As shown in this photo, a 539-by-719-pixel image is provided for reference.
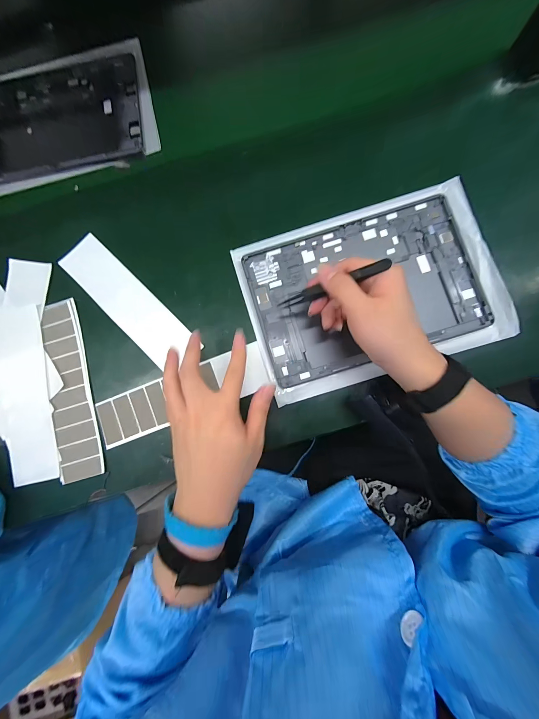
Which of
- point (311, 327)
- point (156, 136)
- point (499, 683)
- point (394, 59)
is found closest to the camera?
point (499, 683)

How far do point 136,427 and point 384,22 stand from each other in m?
0.746

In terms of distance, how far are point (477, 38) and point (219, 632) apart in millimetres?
768

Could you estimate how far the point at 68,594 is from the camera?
49.9cm

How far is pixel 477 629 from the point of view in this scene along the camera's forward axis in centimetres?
17.4

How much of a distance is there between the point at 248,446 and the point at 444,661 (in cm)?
18.4

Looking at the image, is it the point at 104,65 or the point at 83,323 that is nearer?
the point at 83,323

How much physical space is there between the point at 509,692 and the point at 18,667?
657mm

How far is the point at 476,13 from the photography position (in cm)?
38.5

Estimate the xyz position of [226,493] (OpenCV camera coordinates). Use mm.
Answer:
(-37, 117, 233)

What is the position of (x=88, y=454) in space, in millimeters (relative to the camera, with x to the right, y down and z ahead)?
(-218, 115, 324)

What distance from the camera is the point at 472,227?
1.035 ft

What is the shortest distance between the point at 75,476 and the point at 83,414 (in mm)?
74

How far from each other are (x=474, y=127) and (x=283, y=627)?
57.5cm

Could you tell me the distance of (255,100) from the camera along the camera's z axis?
55.2 centimetres

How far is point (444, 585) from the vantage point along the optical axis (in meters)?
0.194

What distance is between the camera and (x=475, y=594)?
0.627 ft

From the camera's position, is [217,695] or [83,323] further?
[83,323]

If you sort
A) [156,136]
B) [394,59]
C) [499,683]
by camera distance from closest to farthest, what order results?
1. [499,683]
2. [156,136]
3. [394,59]

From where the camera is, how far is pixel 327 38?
49.0cm

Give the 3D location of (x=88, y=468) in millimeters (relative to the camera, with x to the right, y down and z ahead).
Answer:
(-217, 131, 323)

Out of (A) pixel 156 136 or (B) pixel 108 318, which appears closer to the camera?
(B) pixel 108 318

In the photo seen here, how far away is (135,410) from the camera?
12.85 inches
